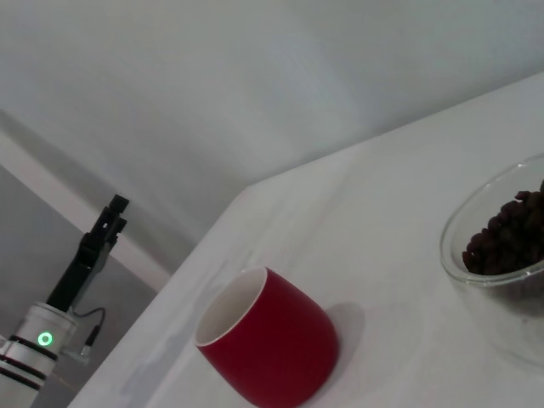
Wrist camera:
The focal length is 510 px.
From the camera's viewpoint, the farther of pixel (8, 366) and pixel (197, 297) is pixel (197, 297).
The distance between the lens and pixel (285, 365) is 36 cm.
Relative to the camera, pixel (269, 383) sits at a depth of 37 cm.
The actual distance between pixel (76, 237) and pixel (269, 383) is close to 137 cm.
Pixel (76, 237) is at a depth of 159 cm.
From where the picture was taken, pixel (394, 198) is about 50 cm away.
